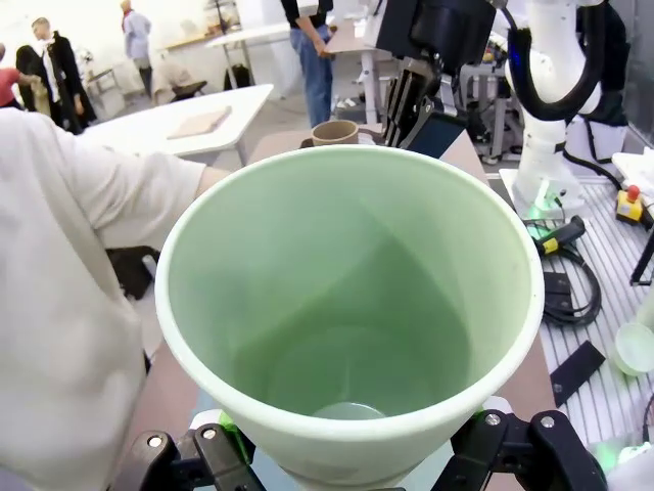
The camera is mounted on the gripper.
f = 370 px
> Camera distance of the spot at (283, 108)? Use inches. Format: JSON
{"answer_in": 143.8}
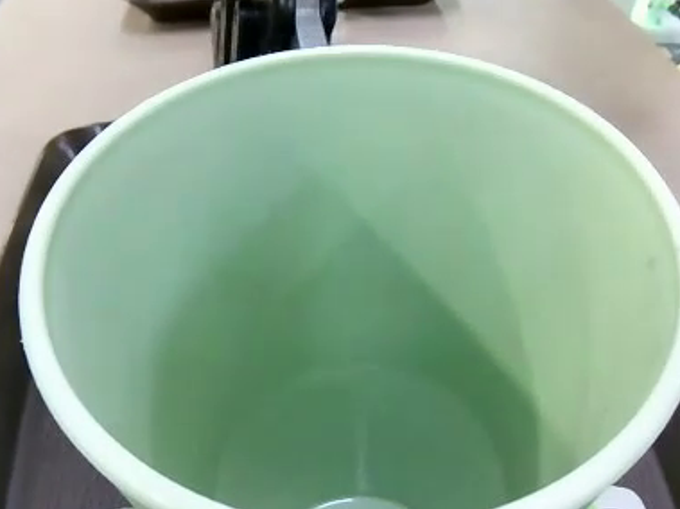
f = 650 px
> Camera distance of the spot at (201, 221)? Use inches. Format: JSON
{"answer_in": 4.8}
